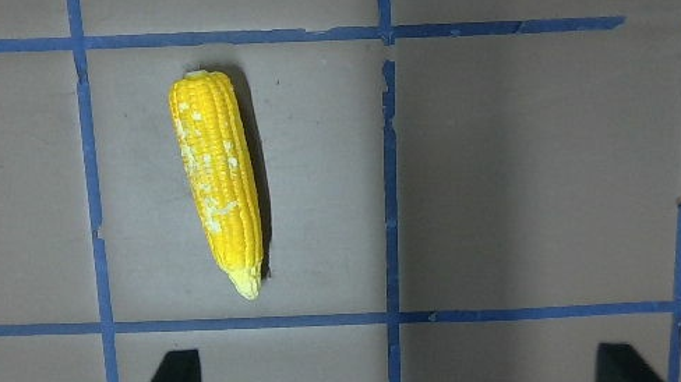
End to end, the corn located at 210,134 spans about 0.18 m.
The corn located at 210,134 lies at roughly 0.46 m from the camera.
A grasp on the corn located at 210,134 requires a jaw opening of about 0.05 m.
